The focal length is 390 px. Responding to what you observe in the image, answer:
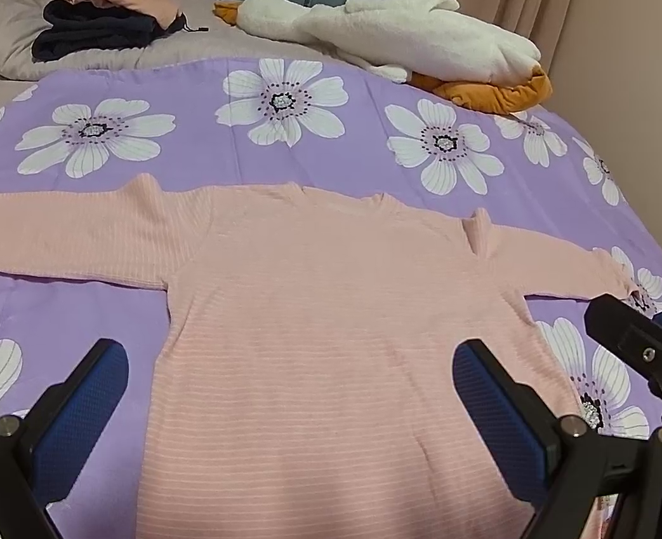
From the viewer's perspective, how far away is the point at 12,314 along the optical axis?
242mm

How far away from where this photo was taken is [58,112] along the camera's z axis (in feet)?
1.58

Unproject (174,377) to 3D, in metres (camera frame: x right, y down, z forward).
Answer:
(-0.111, 0.080, 0.257)

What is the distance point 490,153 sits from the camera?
668mm

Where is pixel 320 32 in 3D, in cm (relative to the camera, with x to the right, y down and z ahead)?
(-1.6, -55.5, 79.9)

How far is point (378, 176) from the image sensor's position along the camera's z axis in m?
0.56

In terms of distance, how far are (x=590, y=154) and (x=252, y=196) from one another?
35.55 inches

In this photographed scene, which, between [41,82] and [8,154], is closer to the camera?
[8,154]

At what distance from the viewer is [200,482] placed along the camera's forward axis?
8.24 inches

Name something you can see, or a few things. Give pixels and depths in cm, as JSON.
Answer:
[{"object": "purple flowered sheet", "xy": [294, 135], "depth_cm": 57.5}]

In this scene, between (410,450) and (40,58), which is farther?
(40,58)

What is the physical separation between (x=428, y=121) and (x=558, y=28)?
1.33 metres

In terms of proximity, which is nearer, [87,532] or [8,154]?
[87,532]

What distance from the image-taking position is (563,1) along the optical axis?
120.8 centimetres

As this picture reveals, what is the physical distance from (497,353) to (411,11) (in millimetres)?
685

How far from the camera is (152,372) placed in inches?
10.15

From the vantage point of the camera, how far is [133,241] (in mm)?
340

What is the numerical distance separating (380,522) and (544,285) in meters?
0.37
